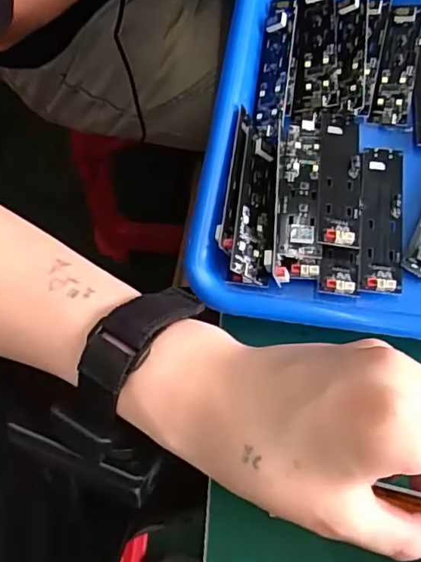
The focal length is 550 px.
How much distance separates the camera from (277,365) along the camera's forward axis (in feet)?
0.751

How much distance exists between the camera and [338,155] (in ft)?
1.066

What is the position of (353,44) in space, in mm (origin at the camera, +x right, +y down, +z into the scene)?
(91, -151, 350)

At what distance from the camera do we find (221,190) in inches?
12.02

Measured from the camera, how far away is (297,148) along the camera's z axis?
328 mm

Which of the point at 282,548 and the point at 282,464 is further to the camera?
the point at 282,548

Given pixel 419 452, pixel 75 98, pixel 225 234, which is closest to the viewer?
pixel 419 452

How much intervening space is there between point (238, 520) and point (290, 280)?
126 millimetres

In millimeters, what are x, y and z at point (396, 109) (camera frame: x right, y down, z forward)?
(115, -106, 338)

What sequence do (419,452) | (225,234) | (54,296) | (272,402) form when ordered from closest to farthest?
(419,452) < (272,402) < (54,296) < (225,234)

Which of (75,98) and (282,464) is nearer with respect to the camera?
(282,464)

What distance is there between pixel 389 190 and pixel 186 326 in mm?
151

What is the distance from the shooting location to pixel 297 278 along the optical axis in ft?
0.990

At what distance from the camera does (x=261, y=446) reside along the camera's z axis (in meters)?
0.212

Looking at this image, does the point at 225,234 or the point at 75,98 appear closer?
the point at 225,234

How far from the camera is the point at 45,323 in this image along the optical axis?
246 millimetres

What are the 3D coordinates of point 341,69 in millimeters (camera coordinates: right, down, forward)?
(82, -133, 346)

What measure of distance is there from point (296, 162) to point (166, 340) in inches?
5.61

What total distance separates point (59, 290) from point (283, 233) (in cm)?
12.2

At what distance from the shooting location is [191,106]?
1.938 feet

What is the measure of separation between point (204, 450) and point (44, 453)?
8.4 centimetres

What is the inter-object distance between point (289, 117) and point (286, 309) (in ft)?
0.428

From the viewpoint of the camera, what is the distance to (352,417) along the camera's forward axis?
19.4 centimetres
